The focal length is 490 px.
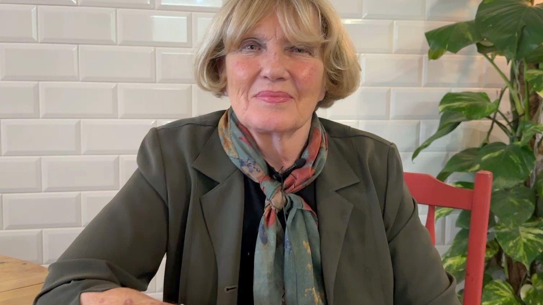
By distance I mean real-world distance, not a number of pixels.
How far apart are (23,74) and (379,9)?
48.7 inches

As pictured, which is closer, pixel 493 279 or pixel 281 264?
pixel 281 264

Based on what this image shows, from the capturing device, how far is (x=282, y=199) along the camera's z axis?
1.01m

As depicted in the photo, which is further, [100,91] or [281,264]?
[100,91]

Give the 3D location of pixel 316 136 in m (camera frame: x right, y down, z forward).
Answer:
(0.10, -0.04, 1.12)

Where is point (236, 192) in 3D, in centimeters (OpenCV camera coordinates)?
(-7, 8, 102)

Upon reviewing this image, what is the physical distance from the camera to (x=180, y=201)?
101 centimetres

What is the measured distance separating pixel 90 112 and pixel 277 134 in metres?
0.85

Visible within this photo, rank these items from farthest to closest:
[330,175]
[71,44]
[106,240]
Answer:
[71,44] → [330,175] → [106,240]

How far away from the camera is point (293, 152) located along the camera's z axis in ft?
3.65

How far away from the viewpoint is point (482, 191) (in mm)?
1130

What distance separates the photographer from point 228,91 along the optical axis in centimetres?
111

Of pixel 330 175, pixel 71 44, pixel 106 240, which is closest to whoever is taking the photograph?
pixel 106 240

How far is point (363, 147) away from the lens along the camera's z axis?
1.14 m

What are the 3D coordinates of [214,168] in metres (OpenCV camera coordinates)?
(-0.12, 0.03, 1.04)

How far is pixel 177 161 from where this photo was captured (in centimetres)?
103

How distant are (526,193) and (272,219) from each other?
1025 mm

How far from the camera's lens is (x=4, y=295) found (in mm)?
1020

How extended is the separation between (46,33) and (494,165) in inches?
58.8

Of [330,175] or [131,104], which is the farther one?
[131,104]

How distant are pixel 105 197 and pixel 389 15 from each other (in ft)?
3.94

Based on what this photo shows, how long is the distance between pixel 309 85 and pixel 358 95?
774 millimetres

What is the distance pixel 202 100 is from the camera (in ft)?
5.63
